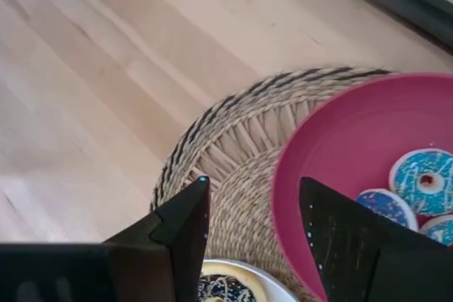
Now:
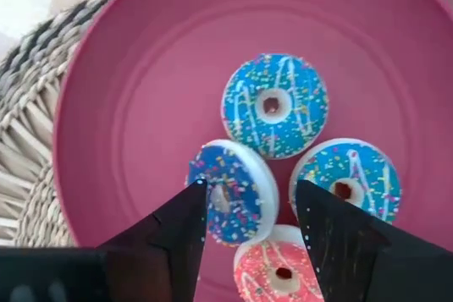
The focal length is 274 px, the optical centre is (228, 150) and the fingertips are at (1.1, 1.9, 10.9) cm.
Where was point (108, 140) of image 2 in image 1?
[306, 161]
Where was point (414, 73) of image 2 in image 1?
out of view
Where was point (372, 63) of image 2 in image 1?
out of view
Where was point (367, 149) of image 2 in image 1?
out of view
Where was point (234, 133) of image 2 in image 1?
[397, 190]
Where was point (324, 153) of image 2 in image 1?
out of view
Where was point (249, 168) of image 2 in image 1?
[407, 217]
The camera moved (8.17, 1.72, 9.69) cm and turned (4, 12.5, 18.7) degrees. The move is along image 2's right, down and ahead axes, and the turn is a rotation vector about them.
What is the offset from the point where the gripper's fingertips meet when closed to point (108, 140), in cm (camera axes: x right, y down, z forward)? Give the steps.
Match in image 1: (306, 161)
Lens distortion: small
With the camera's turn undone = (306, 161) rotated by (-4, -12.5, -18.7) degrees = (248, 164)
Disparity in x = 248 - 108 = 140 px
Pixels from centre = 248 - 228 = 20 px
Depth = (focal length * move right - pixels from centre * move ahead) / disparity = (274 * 8.17 - 20 * 9.69) / 140 = (2238.58 - 193.8) / 140 = 2044.78 / 140 = 14.6 cm
Right of the camera = (x - centre x) * depth / focal length = (108 - 228) * 14.6 / 274 = -6.4 cm
Down from the camera = (y - centre y) * depth / focal length = (140 - 150) * 14.6 / 274 = -0.5 cm
From the fingertips = (right, down, depth) - fingertips = (-6.4, -0.5, 14.6) - (1.1, 1.9, 10.9) = (-7.5, -2.4, 3.7) cm
Between the fingers? no
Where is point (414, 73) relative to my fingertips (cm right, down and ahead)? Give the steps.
Match in image 1: out of view, so can't triangulate
Estimated depth: about 11.4 cm
Right of the camera = (x - centre x) * depth / focal length = (414 - 228) * 11.4 / 274 = 7.7 cm
Down from the camera = (y - centre y) * depth / focal length = (73 - 150) * 11.4 / 274 = -3.2 cm
From the fingertips = (right, down, depth) - fingertips = (7.7, -3.2, 11.4) - (1.1, 1.9, 10.9) = (6.6, -5.1, 0.5) cm
Between the fingers? no
